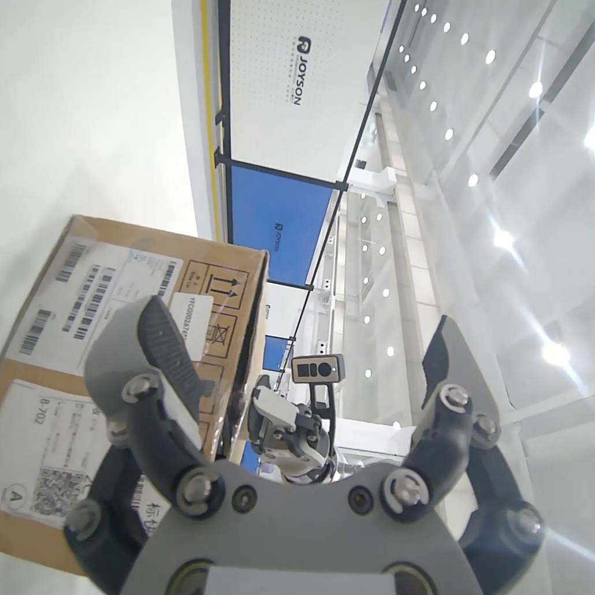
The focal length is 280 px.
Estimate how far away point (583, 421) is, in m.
2.990
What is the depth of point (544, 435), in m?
3.414
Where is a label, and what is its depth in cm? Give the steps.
Pixel: (91, 278)
Endpoints: (62, 372), (128, 248)
Apparent span = sqrt((128 - 62)**2 + (372 - 248)**2) = 140 px
True span ~ 10.5 cm
Depth = focal length * true span / apparent span = 280 * 10.5 / 140 = 21.0 cm
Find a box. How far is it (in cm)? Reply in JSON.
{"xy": [37, 445], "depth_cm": 16.7}
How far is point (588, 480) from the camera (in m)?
2.812
